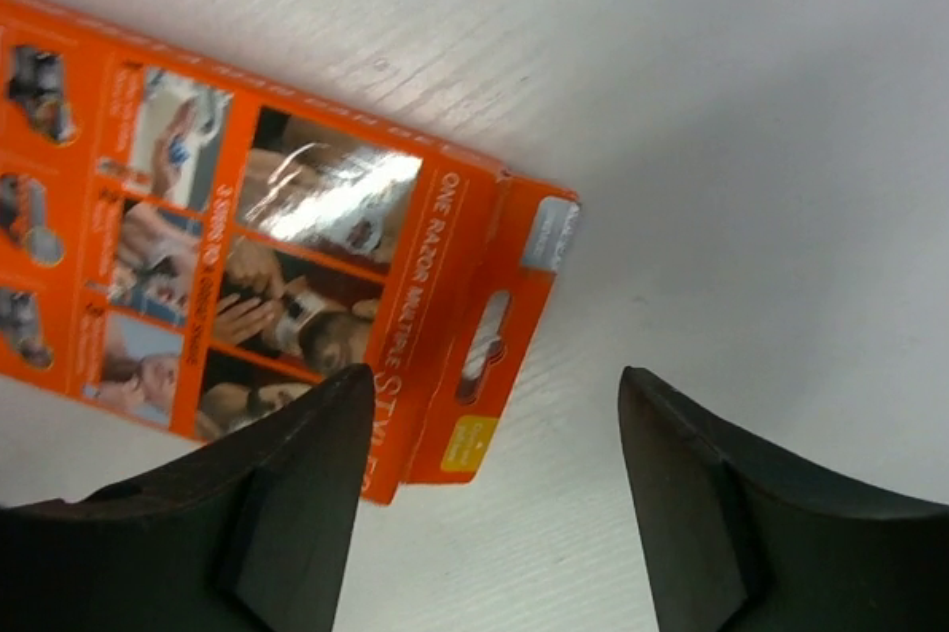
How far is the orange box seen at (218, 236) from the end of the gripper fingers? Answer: 2.9 inches
